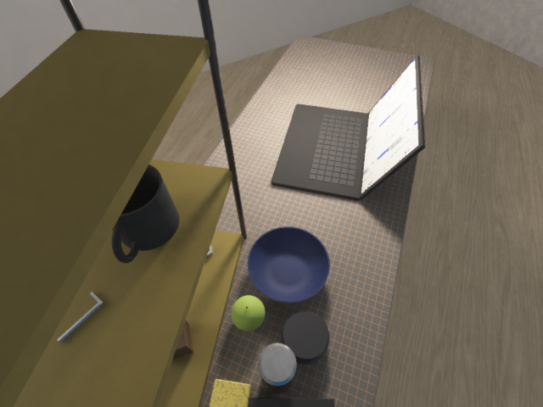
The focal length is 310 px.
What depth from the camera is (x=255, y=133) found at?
0.897m

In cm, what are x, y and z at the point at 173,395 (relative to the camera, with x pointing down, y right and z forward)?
(31.4, -16.0, 50.3)

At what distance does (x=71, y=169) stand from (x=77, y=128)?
0.154 ft

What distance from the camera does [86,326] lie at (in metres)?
0.365

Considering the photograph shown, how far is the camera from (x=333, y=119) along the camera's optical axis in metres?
0.910

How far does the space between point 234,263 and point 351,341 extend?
268 mm

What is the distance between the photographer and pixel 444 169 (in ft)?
6.583

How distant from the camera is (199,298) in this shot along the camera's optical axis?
1.958 feet

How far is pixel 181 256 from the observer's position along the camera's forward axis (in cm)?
41.7

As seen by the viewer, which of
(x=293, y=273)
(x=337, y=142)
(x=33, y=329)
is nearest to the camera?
(x=33, y=329)

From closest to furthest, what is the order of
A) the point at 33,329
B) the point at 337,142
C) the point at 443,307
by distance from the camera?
the point at 33,329
the point at 337,142
the point at 443,307

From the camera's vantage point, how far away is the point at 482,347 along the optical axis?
4.520ft

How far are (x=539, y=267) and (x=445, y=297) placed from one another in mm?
557

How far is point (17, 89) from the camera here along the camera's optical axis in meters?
0.287

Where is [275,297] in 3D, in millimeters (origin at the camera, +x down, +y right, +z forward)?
(177, 7, 582)

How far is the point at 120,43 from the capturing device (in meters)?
0.334

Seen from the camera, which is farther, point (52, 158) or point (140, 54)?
point (140, 54)

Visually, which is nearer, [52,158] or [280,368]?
[52,158]

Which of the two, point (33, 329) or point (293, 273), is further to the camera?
point (293, 273)

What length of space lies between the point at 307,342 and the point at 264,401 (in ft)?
0.374

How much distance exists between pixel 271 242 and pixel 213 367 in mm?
258

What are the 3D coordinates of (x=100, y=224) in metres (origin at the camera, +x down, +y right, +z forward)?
(0.013, -0.111, 0.199)

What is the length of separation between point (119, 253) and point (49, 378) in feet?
0.488
